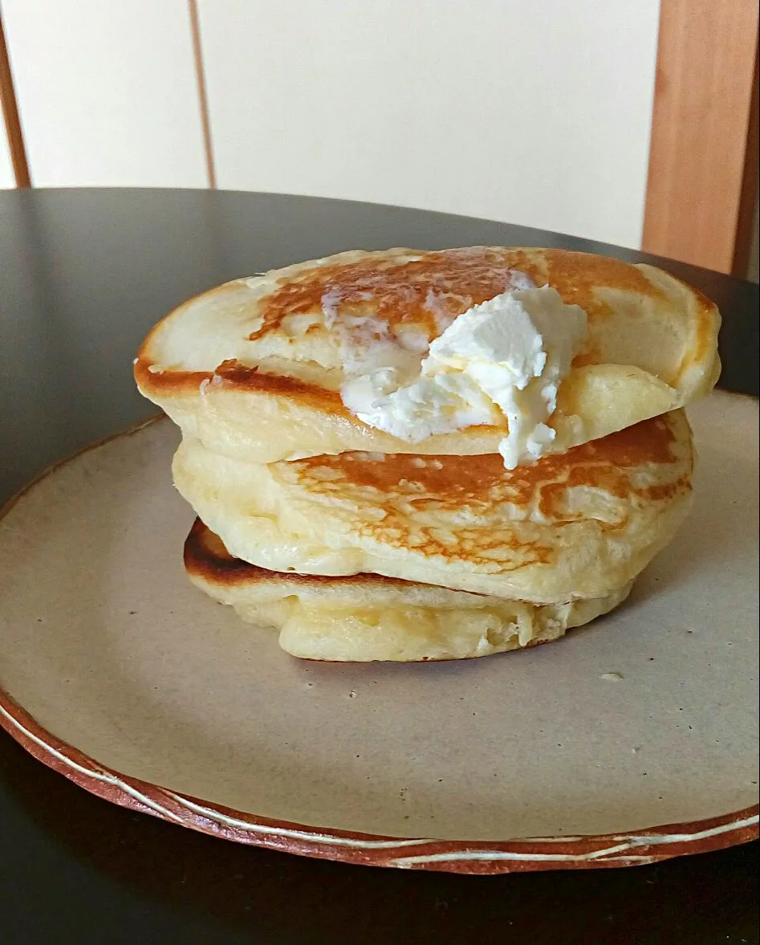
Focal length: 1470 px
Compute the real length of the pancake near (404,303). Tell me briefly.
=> Maybe 4.5 in.
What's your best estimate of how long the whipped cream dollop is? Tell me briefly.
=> 1.7 in.
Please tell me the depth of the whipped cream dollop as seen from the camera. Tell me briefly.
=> Roughly 10.7 in from the viewpoint.
